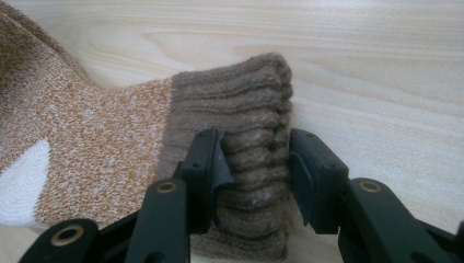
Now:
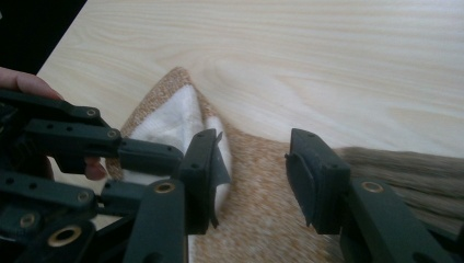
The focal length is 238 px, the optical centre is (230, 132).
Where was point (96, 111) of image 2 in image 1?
moved
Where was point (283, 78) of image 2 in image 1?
[146, 34]
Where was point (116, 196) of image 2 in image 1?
moved
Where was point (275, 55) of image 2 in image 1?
[138, 13]
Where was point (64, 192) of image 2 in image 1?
moved
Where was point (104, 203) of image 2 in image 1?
moved
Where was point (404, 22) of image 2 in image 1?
out of view
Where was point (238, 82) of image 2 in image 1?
[104, 45]
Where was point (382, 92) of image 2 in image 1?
[229, 33]
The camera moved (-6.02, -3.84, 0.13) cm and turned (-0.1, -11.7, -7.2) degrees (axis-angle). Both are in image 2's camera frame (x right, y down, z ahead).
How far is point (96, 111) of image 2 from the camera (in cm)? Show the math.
Match in image 1: it moved, so can't triangulate
Depth ≈ 15.6 cm
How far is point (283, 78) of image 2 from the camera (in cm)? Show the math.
Match in image 1: (146, 34)
Lens distortion: small
With the camera's turn undone = (146, 34) rotated by (0.1, 11.7, 7.2) degrees = (210, 31)
Disparity in x = 210 - 283 = -73 px
Pixels from centre = 210 - 230 = -20 px
Depth = (focal length · move right - pixels from centre · move ahead) / disparity = (238 · (-6.02) - (-20) · 0.13) / (-73) = (-1432.76 - (-2.6)) / (-73) = -1430.16 / (-73) = 19.6 cm
